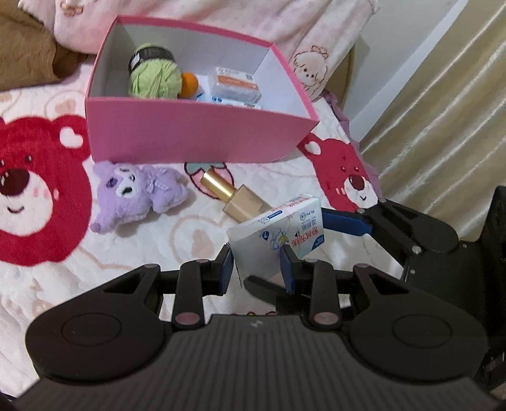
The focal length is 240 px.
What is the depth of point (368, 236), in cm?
39.7
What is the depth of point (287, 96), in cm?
35.3
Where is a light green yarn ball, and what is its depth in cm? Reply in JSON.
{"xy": [157, 79], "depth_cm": 26.0}
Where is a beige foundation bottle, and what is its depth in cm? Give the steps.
Position in the image: (243, 204)
Endpoints: (222, 210), (242, 185)
Apparent span = √((242 - 222)² + (210 - 185)²) = 32 px
Real span ≈ 3.9 cm
Distance = focal length · real span / apparent span = 240 · 3.9 / 32 = 29.2 cm
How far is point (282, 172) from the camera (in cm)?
37.5
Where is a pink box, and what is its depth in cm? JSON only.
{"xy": [127, 129], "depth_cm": 20.8}
